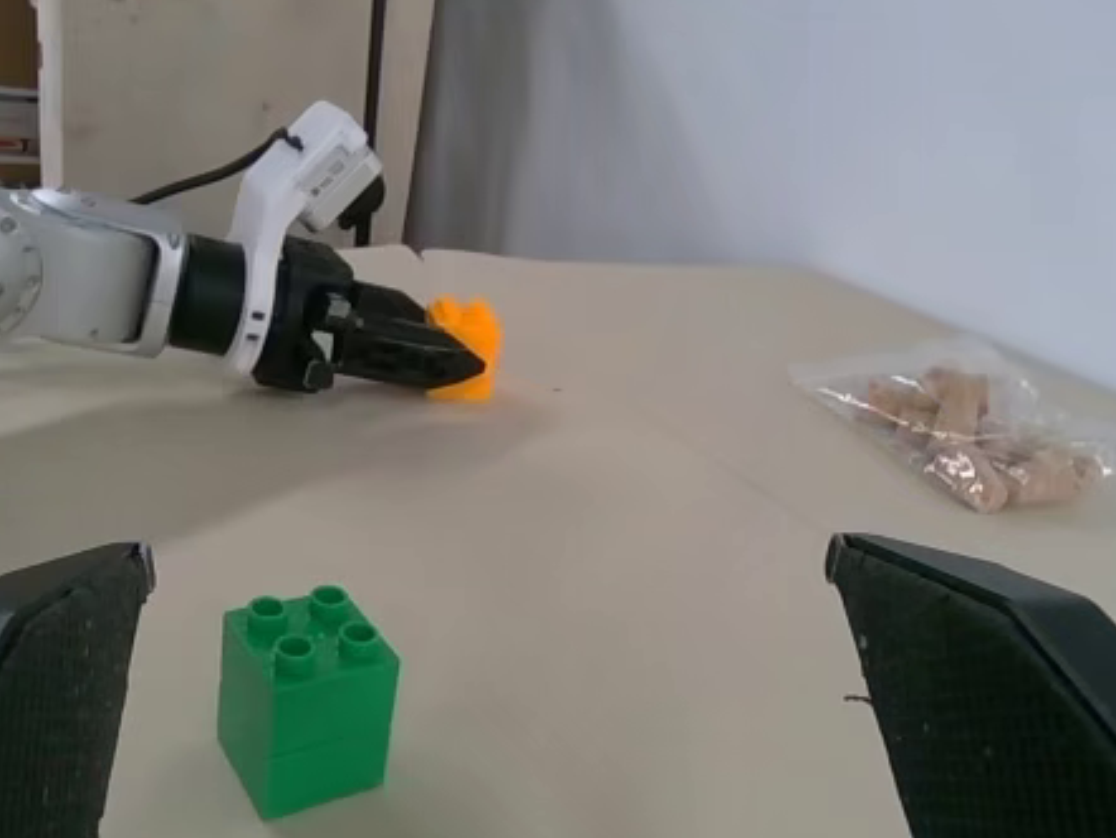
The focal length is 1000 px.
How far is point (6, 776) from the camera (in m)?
0.07
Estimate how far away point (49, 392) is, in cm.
42.7
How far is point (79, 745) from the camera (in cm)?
8.2
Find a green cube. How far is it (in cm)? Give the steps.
Pixel: (309, 672)
Edges: (301, 808), (314, 591)
Size in pixels = sqrt((314 - 301)**2 + (808 - 591)**2) = 217 px
Actual size ~ 5.2 cm
Distance from the camera = focal length * actual size / size in pixels = 1000 * 5.2 / 217 = 24.0 cm
